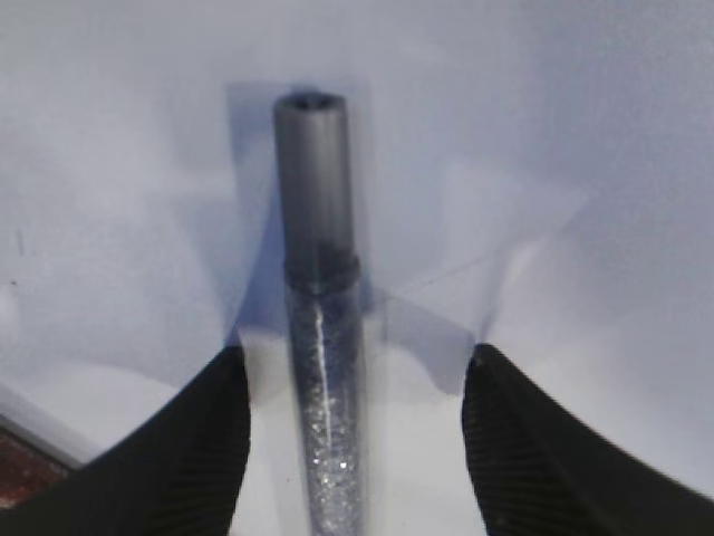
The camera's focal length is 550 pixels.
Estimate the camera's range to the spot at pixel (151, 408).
The depth is 12.5 cm.

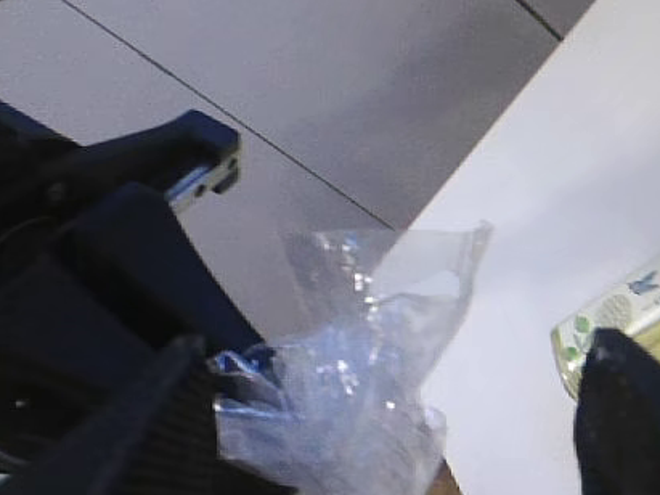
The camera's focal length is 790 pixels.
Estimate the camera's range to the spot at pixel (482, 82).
The depth is 136.1 cm.

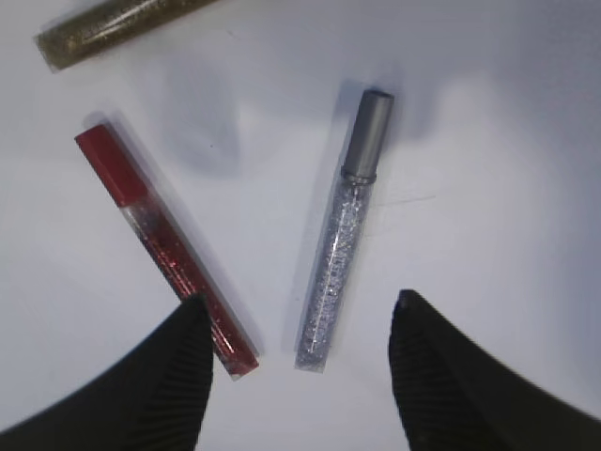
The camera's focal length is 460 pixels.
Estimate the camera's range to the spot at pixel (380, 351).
The depth is 21.6 cm.

